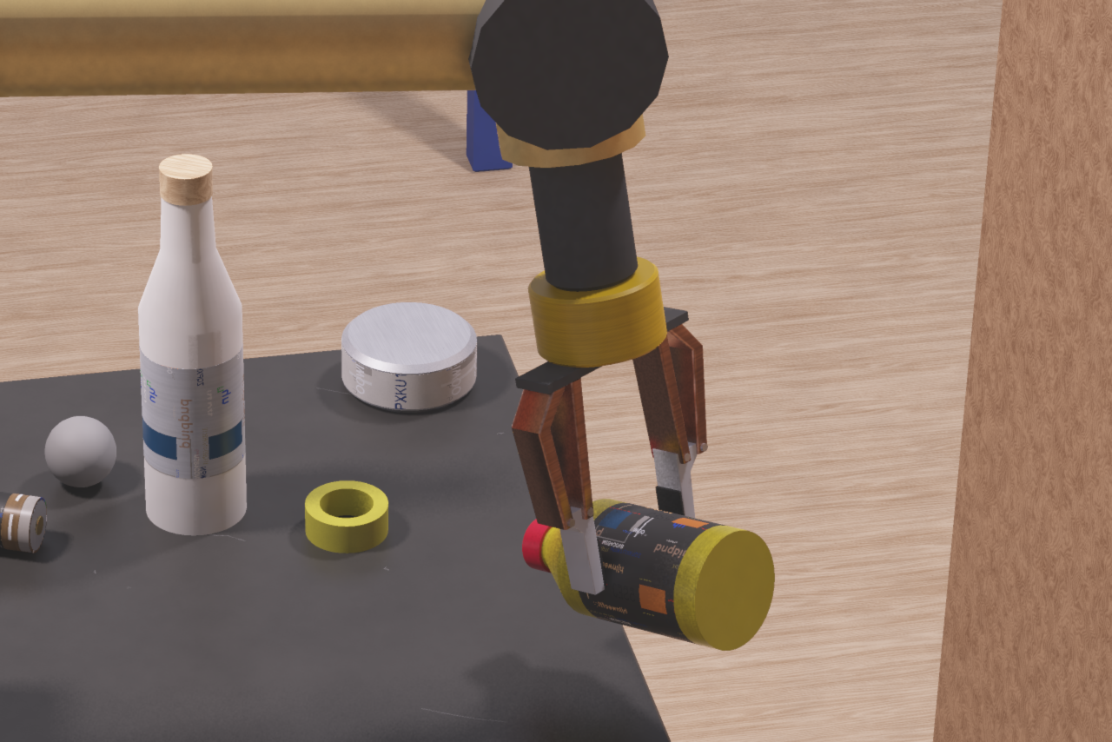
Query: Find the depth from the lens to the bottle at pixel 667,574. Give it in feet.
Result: 6.6 feet.
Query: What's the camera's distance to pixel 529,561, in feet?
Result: 6.9 feet.
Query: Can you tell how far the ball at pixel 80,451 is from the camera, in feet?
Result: 7.3 feet.
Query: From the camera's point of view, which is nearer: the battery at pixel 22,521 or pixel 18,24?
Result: Pixel 18,24.
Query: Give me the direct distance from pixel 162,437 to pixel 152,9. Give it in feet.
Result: 1.3 feet.
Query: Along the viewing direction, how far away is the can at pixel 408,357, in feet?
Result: 7.6 feet.
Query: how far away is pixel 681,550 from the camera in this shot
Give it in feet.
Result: 6.6 feet.
